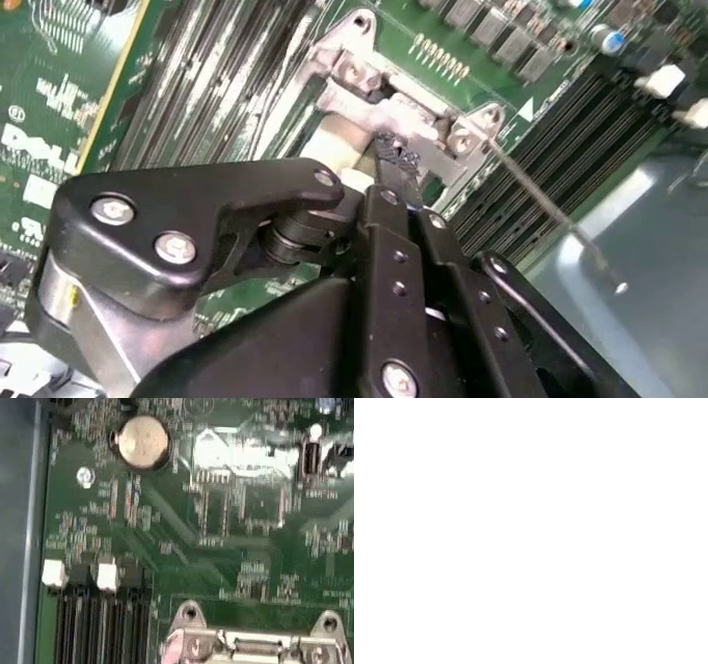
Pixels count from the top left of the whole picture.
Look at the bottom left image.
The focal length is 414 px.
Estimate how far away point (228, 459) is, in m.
0.165
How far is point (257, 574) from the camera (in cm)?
16.5
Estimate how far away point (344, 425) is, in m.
0.163
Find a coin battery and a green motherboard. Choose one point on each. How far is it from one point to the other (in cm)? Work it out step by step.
Coin battery: pixel (142, 441), depth: about 16.1 cm
Green motherboard: pixel (230, 537), depth: about 16.5 cm
Offset across the image: about 5.1 cm
Depth offset = 16.5 - 16.1 = 0.4 cm
Distance = sqrt(offset across the image^2 + depth offset^2) = sqrt(5.1^2 + 0.4^2) = 5.1 cm
